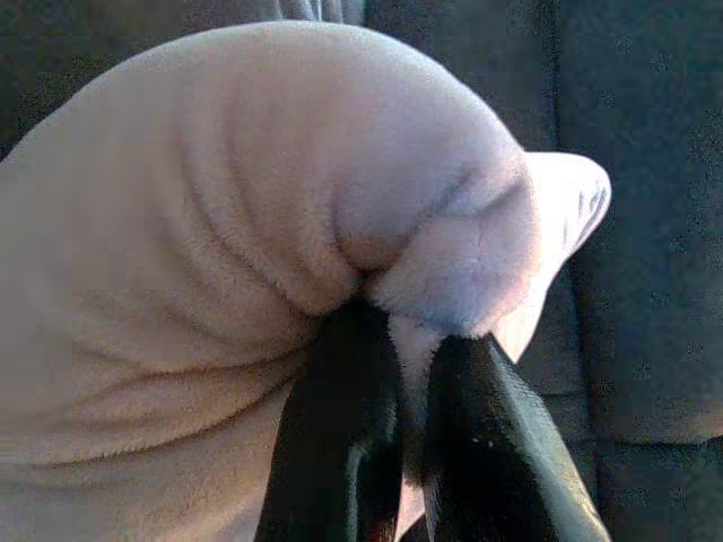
> i need the depth for pixel (41, 445)
Answer in m. Tell me briefly.
Somewhere near 0.088 m.
> i need the depth for pixel (680, 207)
Answer in m. Tell me briefly.
Somewhere near 0.488 m.
> i need the depth for pixel (113, 206)
Answer in m. Tell me briefly.
Somewhere near 0.079 m.
> i need the depth for pixel (383, 50)
Answer in m. Tell me briefly.
Somewhere near 0.074 m.
